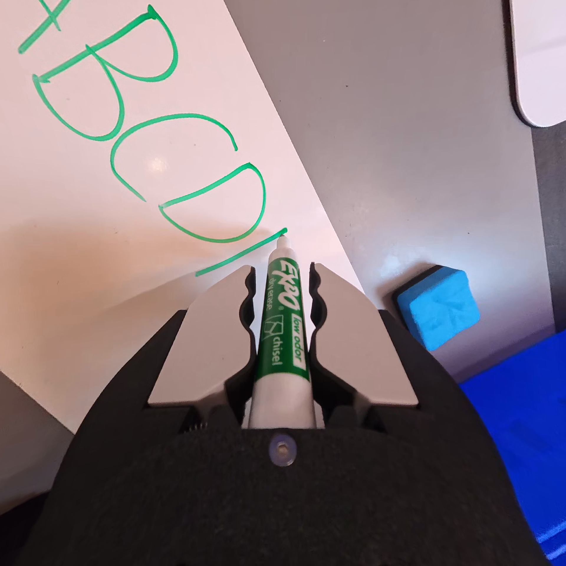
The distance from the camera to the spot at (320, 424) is 20.8 cm.
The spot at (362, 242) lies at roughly 17.6 cm from the camera.
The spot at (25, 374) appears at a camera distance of 15.3 cm.
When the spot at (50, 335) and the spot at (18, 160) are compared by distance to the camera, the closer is the spot at (18, 160).
